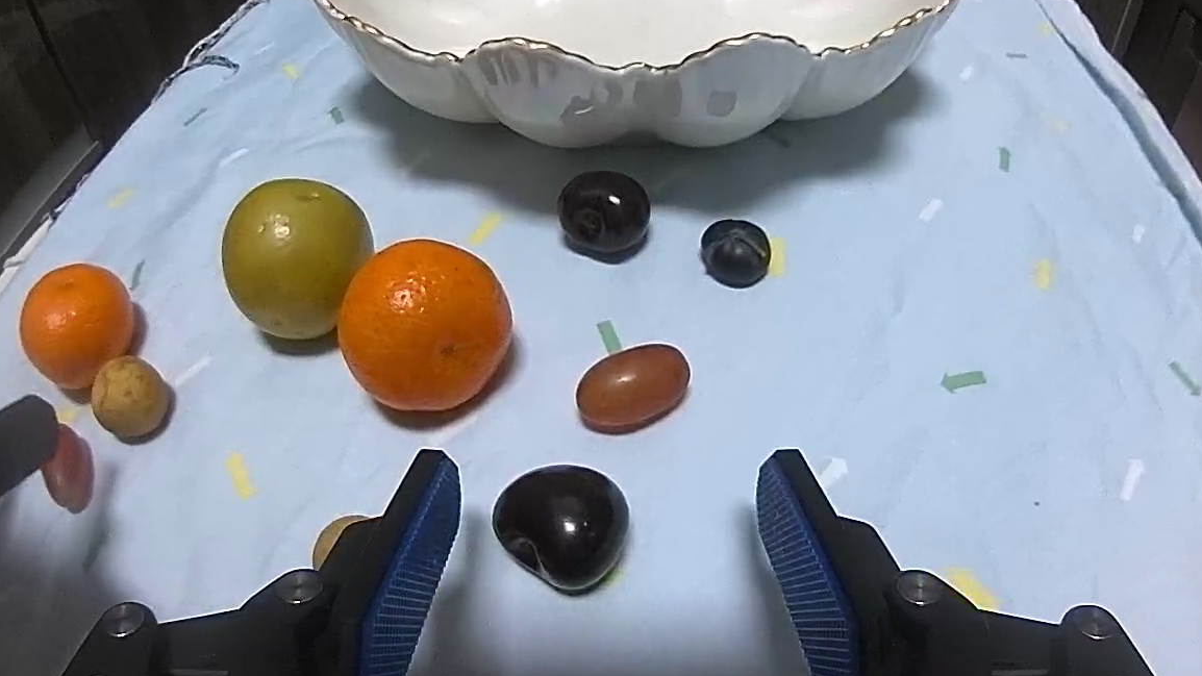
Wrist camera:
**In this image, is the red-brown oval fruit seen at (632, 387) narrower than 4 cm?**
Yes.

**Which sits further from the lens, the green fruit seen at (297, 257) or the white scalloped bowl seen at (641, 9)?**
The white scalloped bowl.

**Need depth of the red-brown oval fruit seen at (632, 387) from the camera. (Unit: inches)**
5.9 in or so.

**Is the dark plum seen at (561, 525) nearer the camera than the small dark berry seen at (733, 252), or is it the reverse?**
That would be the dark plum.

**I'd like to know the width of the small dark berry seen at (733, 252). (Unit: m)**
It's about 0.021 m across.

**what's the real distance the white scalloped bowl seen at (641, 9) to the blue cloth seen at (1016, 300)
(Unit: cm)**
They're about 21.8 cm apart.

